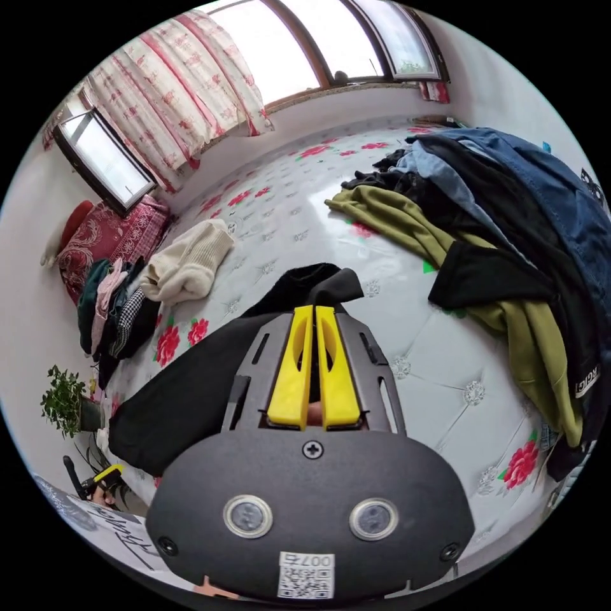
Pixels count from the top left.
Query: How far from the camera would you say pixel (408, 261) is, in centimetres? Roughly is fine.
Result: The depth is 27 cm.
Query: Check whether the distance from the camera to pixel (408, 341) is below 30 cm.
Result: Yep
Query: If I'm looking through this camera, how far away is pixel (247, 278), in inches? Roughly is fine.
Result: The depth is 15 in.
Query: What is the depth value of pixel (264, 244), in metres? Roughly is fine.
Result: Its depth is about 0.43 m.
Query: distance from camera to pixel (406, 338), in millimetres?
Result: About 214 mm.
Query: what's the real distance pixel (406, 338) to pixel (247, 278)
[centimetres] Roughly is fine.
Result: Best guess: 34 cm.
